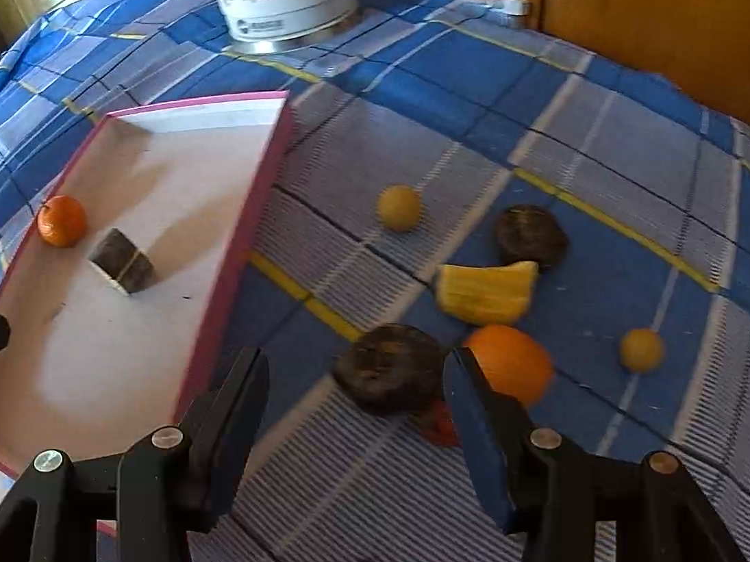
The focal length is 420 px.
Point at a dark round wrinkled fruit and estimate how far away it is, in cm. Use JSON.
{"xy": [389, 372], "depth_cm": 17.3}
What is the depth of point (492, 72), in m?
0.338
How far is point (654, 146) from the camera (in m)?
0.270
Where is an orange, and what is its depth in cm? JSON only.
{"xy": [514, 363], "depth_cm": 16.4}
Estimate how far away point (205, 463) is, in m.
0.070
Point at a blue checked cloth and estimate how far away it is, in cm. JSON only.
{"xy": [355, 539], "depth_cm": 15.4}
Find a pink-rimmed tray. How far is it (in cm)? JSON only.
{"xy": [96, 366], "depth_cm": 21.4}
